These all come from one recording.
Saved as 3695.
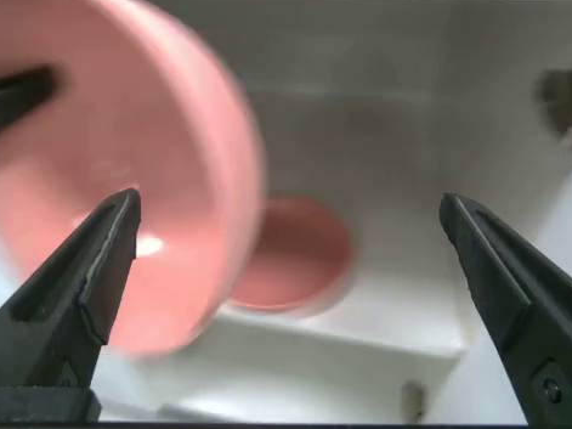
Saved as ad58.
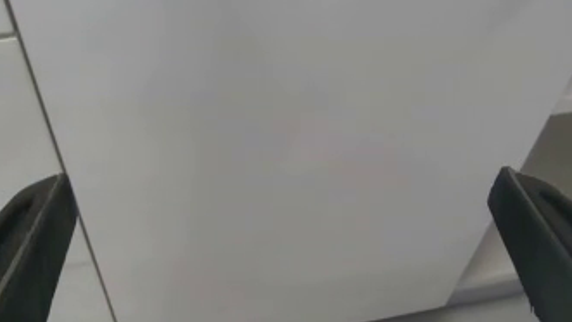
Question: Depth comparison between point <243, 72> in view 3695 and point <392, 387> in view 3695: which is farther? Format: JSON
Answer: {"estimate": "point <243, 72> in view 3695"}

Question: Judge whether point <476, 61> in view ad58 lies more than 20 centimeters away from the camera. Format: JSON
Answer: {"estimate": true}

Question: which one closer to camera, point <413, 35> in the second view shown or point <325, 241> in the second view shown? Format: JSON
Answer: {"estimate": "point <413, 35> in the second view shown"}

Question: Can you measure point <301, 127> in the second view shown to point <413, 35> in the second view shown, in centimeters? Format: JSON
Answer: {"estimate_cm": 9.5}

